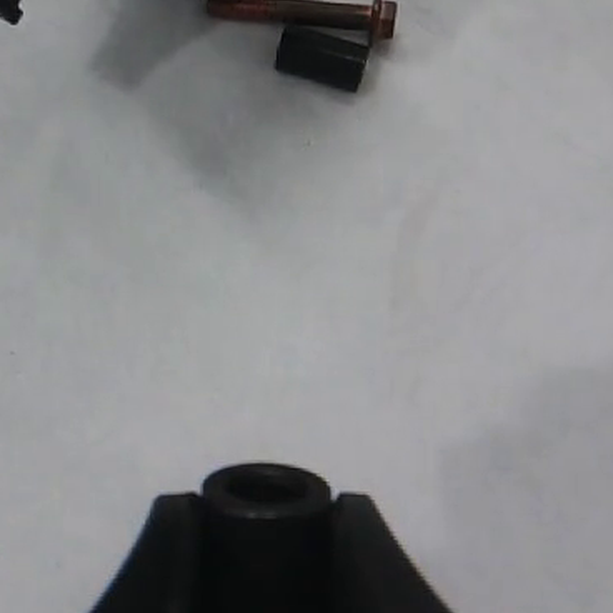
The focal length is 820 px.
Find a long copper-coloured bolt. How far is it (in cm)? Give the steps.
Position in the image: (377, 15)
Endpoints: (217, 18), (395, 16)
Size in pixels = sqrt((395 - 217)^2 + (18 - 16)^2) = 178 px
Actual size ≈ 6.8 cm
Depth = focal length * actual size / size in pixels = 820 * 6.8 / 178 = 31.3 cm
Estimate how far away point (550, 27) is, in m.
0.325
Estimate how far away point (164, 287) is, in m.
0.302
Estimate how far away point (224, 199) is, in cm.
30.8
